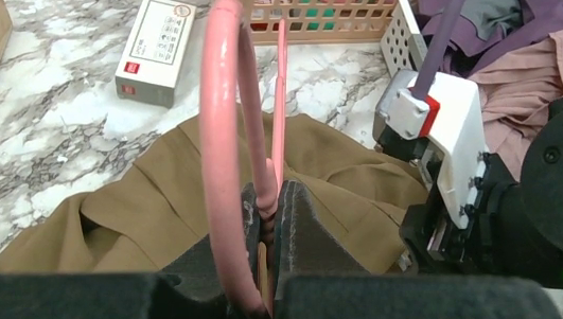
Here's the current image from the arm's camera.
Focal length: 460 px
[request] Does the camera see the spot at pixel (414, 255) from a shorter distance than the spot at pixel (298, 81)?
[reply] Yes.
[request] The spot at pixel (113, 205) nearer to the lens than the spot at pixel (502, 244)?
[reply] No.
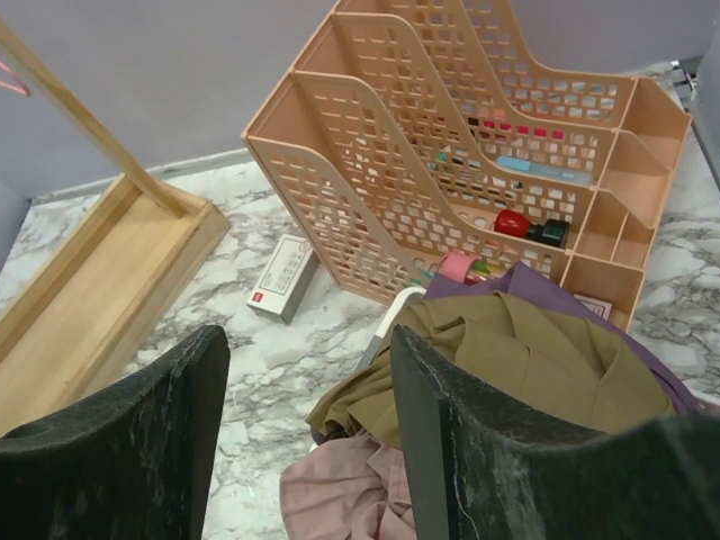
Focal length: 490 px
[request] Does the camera see the spot at pixel (406, 307) from a shorter distance than the spot at pixel (716, 217)?
[reply] Yes.
[request] The spot at pixel (599, 244) nearer to the lens than the spot at pixel (314, 298)?
[reply] Yes.
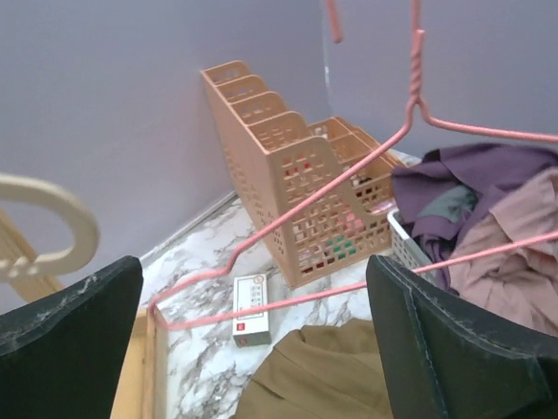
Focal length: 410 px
[request] Does the camera see the spot at pixel (487, 325) from a shorter distance than the spot at pixel (89, 408)?
[reply] Yes.
[request] The spot at pixel (328, 255) nearer to the lens than the spot at pixel (426, 99)?
[reply] Yes.
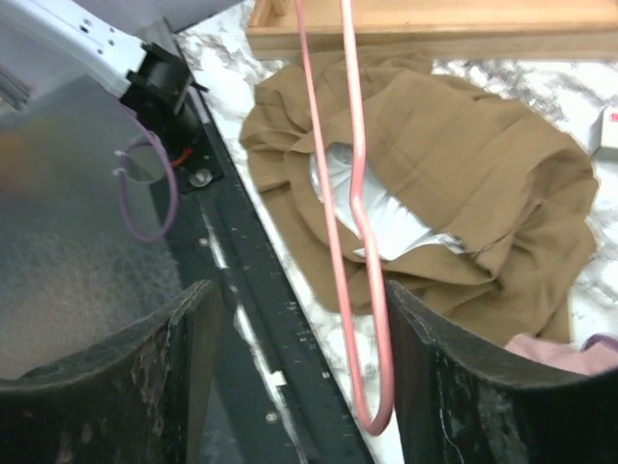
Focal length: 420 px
[request] Does the camera see the spot at pixel (238, 36) from a shorter distance than the spot at pixel (422, 204)?
[reply] No.
